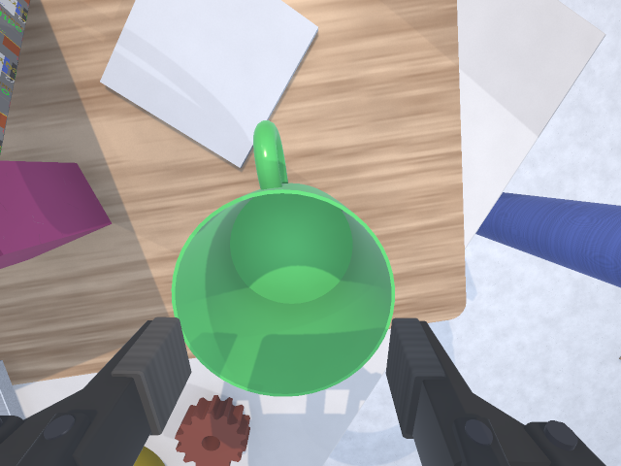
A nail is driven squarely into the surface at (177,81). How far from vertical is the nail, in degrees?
0

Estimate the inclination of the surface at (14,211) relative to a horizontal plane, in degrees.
90

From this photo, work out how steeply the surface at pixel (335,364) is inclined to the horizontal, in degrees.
90

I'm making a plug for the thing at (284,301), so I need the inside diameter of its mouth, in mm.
90

